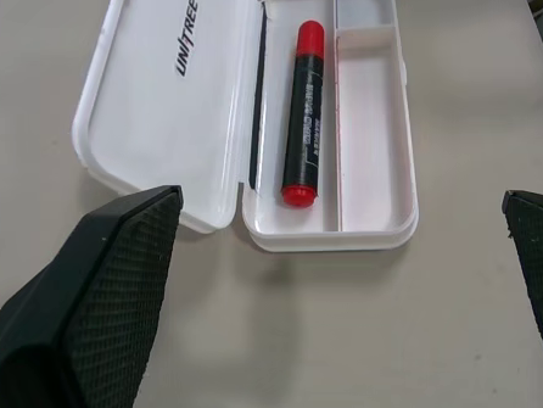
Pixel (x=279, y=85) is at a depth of 0.290 meters.
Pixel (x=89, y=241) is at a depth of 0.076 meters.
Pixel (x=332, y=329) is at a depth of 0.228 meters.
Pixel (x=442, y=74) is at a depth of 0.270 meters.
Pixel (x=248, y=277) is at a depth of 0.251 meters.
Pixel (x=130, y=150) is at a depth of 0.197 meters.
